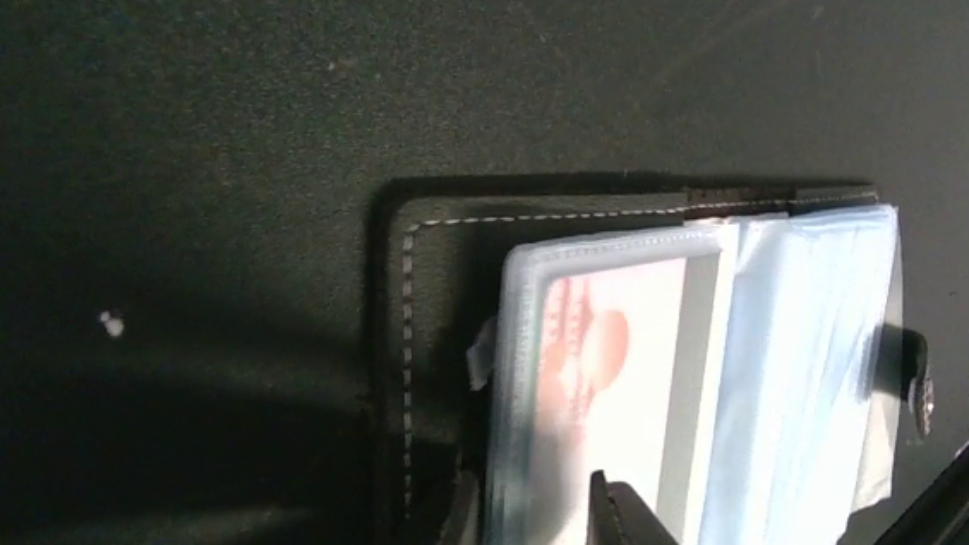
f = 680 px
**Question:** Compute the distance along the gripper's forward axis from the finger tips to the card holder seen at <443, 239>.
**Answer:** 1.2cm

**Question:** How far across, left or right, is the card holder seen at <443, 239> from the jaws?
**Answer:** left by 1.2cm

